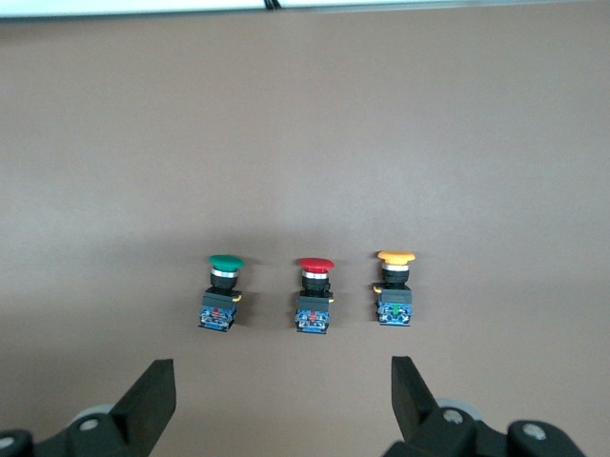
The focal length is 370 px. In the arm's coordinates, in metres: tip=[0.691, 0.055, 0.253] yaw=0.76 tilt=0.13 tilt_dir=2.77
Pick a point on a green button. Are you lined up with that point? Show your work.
Green button: pixel (227, 264)
Going straight down, the gripper lands at: (307, 286)
Offset right in the image ≈ -0.084 m
Offset up in the image ≈ 0.025 m
Image right, in the arm's axes = (cos(yaw), sin(yaw)) = (cos(0.76), sin(0.76)) = (0.725, 0.689)
Image up, in the arm's axes = (-sin(yaw), cos(yaw)) = (-0.689, 0.725)
Move = offset right × image right + offset up × image up = -0.084 × (0.725, 0.689) + 0.025 × (-0.689, 0.725) = (-0.078, -0.040) m
Goal = tip + move = (0.691, 0.055) + (-0.078, -0.040) = (0.613, 0.015) m
Distance to move = √((-0.078)² + (-0.040)²) = 0.088 m
Lined up (within 0.02 m)? 0.088 ≥ 0.02, so no
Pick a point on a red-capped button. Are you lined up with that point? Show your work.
Red-capped button: pixel (312, 266)
Going straight down, the gripper lands at: (307, 286)
Offset right in the image ≈ 0.006 m
Offset up in the image ≈ 0.022 m
Image right, in the arm's axes = (cos(yaw), sin(yaw)) = (cos(0.76), sin(0.76)) = (0.725, 0.689)
Image up, in the arm's axes = (-sin(yaw), cos(yaw)) = (-0.689, 0.725)
Move = offset right × image right + offset up × image up = 0.006 × (0.725, 0.689) + 0.022 × (-0.689, 0.725) = (-0.011, 0.020) m
Goal = tip + move = (0.691, 0.055) + (-0.011, 0.020) = (0.680, 0.075) m
Distance to move = √((-0.011)² + 0.020²) = 0.023 m
Lined up (within 0.02 m)? 0.023 ≥ 0.02, so no
